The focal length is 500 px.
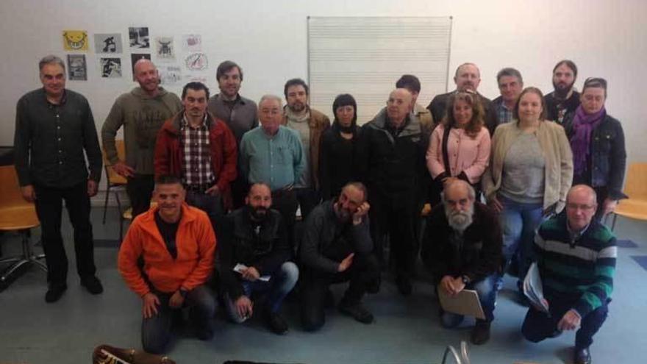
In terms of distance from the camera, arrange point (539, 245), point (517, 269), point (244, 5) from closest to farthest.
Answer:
point (539, 245)
point (517, 269)
point (244, 5)

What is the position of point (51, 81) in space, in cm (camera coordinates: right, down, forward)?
(-161, -60, 299)

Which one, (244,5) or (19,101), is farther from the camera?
(244,5)

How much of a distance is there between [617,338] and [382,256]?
5.02 ft

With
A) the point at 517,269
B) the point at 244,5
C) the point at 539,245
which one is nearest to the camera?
the point at 539,245

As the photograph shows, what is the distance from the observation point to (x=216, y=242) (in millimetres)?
2938

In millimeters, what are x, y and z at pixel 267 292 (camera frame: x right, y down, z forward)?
(-336, 659, 3014)

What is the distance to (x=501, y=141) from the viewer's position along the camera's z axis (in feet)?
10.1

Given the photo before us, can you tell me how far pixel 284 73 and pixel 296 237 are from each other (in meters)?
2.22

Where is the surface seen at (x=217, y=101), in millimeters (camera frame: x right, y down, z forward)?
(-750, -571, 3561)

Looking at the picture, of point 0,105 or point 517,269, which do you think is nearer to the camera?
point 517,269

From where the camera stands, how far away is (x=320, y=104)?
196 inches

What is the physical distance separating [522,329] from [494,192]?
0.82 meters

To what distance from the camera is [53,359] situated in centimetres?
267

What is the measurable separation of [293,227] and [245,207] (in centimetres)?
39

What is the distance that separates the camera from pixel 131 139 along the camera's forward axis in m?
3.34

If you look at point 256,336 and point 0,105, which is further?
point 0,105

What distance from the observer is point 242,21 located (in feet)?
15.8

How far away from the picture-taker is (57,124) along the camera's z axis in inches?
121

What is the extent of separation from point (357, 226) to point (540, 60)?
302 centimetres

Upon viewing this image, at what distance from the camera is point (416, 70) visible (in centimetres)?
488

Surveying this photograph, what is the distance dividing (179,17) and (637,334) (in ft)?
14.6

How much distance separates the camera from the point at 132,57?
193 inches
